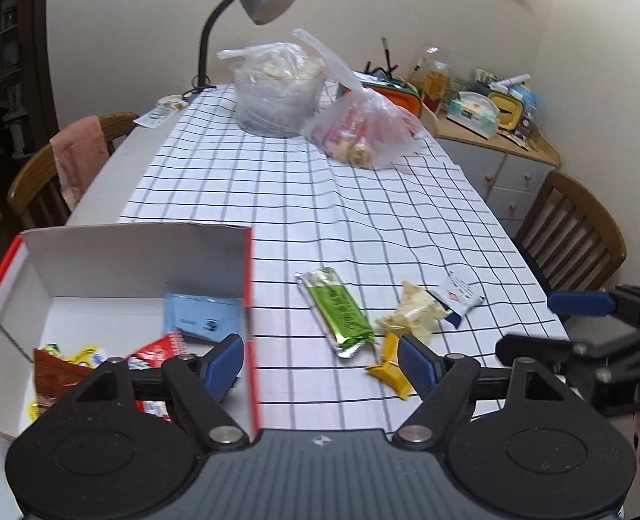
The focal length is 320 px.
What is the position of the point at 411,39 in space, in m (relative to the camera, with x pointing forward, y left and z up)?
(0.890, -0.315, 0.759)

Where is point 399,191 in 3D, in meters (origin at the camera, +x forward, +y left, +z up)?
(0.602, -0.154, 0.133)

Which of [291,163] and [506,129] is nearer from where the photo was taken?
[291,163]

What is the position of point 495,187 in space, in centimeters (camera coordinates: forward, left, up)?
(98.9, -61.2, 25.5)

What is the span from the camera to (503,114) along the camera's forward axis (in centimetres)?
96.9

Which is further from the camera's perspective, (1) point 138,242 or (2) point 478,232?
(2) point 478,232

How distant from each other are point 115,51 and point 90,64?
111 mm

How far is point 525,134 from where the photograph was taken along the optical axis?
3.252ft

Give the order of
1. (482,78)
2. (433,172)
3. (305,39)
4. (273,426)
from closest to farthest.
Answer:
1. (273,426)
2. (305,39)
3. (433,172)
4. (482,78)

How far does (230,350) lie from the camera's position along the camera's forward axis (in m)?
0.13

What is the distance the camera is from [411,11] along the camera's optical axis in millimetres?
815

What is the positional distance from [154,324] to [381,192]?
44.4 cm

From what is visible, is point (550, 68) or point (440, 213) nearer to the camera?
point (440, 213)

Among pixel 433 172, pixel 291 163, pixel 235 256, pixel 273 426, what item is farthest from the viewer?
pixel 433 172

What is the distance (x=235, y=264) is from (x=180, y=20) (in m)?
0.93

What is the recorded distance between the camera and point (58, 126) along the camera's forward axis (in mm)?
863

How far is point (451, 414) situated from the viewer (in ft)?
0.21

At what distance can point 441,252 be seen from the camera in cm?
48.3

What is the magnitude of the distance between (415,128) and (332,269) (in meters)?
0.43

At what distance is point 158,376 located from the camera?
0.09 m

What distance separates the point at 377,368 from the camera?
31.9 centimetres

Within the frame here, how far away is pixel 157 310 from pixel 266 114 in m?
0.51

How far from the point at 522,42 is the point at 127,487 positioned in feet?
4.93
